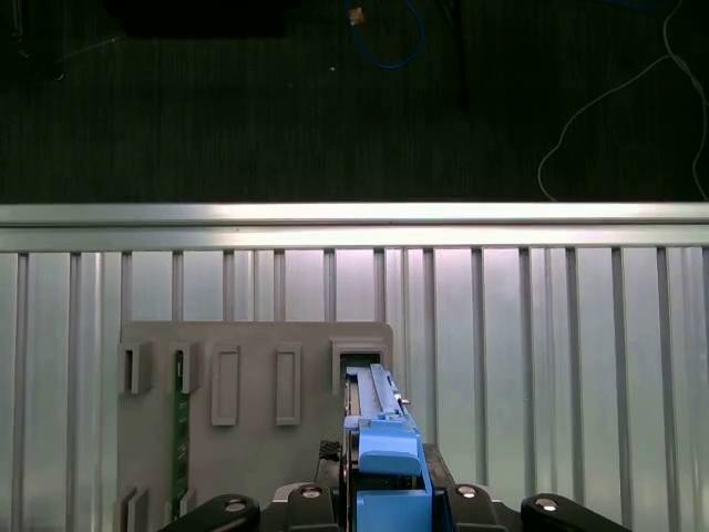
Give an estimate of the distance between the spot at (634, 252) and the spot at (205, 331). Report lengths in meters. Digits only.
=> 0.354
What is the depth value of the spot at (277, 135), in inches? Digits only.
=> 45.7
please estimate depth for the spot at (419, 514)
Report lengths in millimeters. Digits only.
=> 115
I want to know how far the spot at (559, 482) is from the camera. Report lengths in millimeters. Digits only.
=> 352
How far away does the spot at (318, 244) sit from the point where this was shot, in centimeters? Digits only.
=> 34.9
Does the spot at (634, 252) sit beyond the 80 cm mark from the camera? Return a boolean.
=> False
